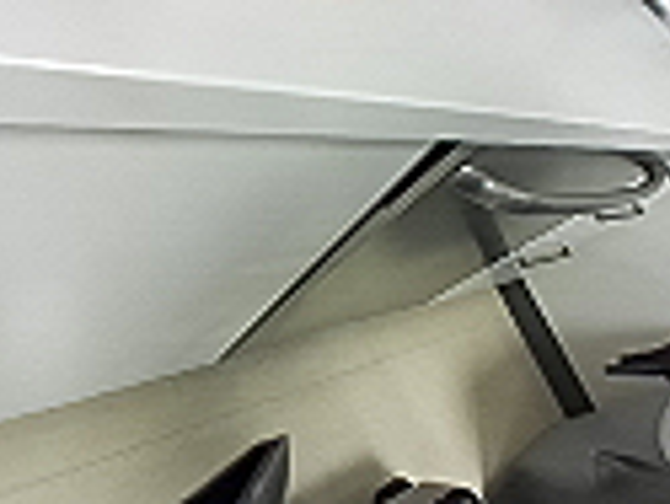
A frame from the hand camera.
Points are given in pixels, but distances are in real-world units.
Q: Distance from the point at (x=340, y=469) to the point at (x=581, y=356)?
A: 0.897 m
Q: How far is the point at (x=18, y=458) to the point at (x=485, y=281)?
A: 1.164 m
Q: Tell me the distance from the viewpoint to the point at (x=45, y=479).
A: 0.865 m
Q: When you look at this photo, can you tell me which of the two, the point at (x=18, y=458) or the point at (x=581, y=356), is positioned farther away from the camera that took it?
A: the point at (x=581, y=356)
